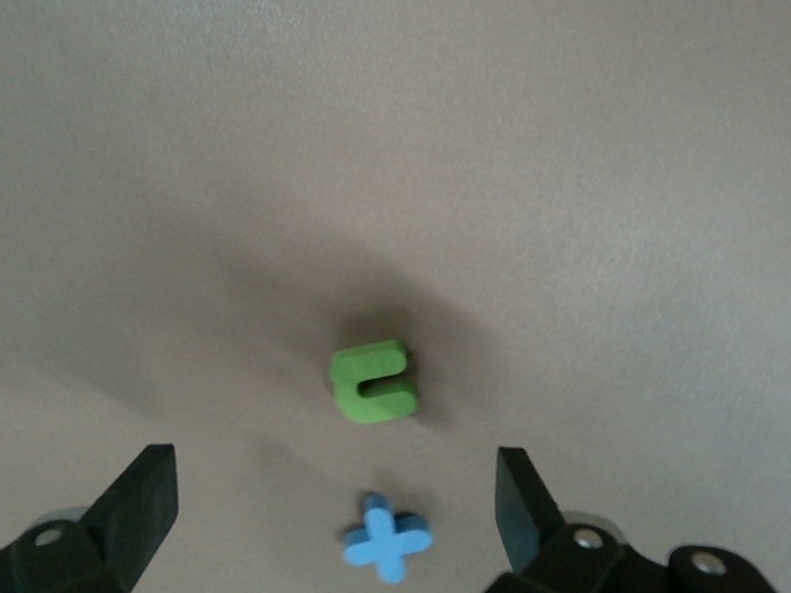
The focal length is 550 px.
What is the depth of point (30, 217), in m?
0.17
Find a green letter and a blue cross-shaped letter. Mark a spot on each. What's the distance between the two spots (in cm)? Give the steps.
Green letter: at (351, 390), depth ≈ 16.9 cm
Blue cross-shaped letter: at (387, 540), depth ≈ 18.1 cm
Gap in the image plane ≈ 5.4 cm
Depth gap = 18.1 − 16.9 = 1.2 cm
Distance = √(gap in the image plane² + depth gap²) = √(5.4² + 1.2²) = 5.5 cm
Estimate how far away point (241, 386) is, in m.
0.18
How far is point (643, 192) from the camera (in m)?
0.16
